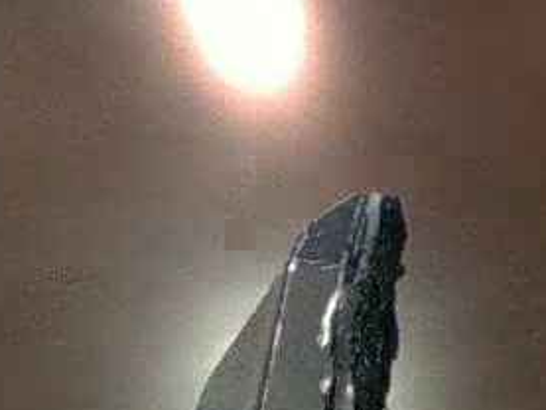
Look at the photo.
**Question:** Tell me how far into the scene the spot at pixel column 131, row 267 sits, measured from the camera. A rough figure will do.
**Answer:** 30 cm.

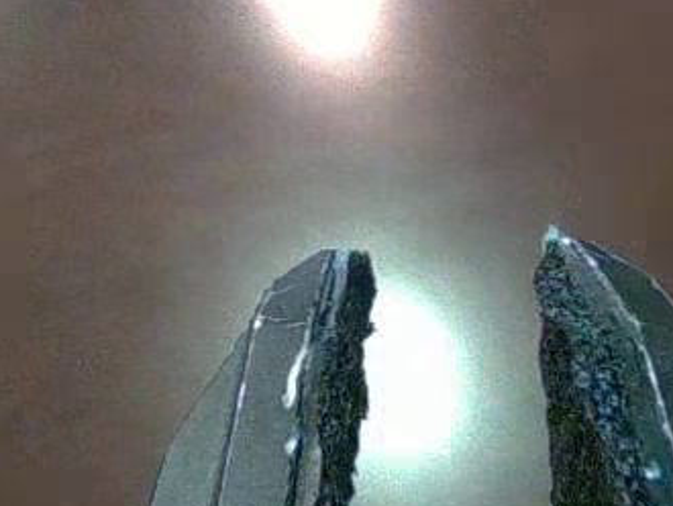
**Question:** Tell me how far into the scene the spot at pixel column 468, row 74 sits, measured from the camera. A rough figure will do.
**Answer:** 28 cm.

